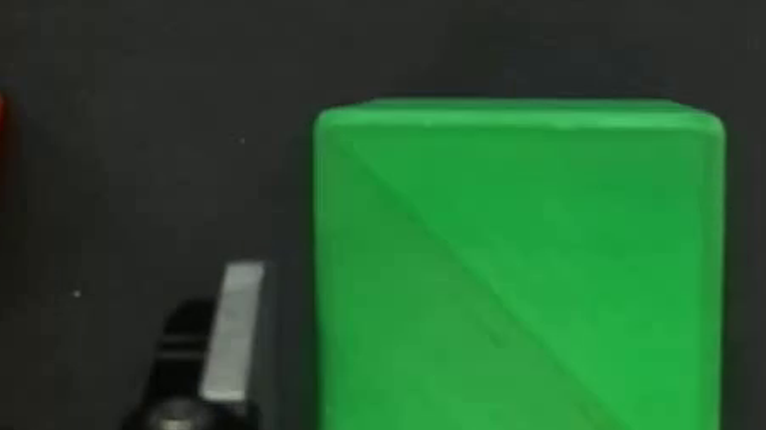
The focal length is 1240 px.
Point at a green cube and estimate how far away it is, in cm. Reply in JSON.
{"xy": [515, 216], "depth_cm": 15.5}
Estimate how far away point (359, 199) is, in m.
0.159
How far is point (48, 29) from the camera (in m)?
0.221
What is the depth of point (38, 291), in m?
0.226
